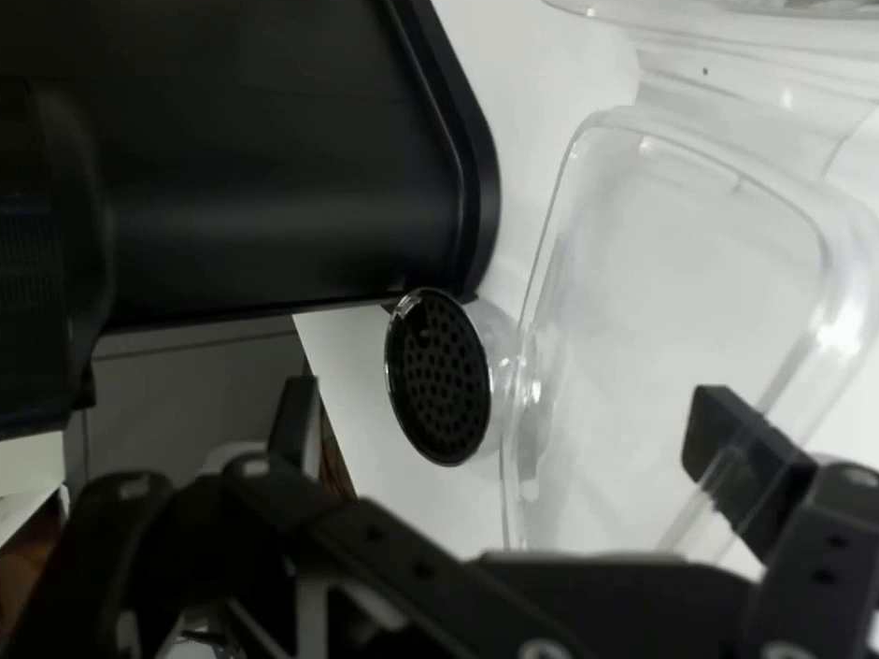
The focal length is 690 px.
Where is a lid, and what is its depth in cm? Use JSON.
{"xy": [708, 283], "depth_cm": 25.1}
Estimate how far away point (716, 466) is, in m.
0.147
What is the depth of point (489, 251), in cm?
34.5
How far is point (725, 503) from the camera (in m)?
0.142
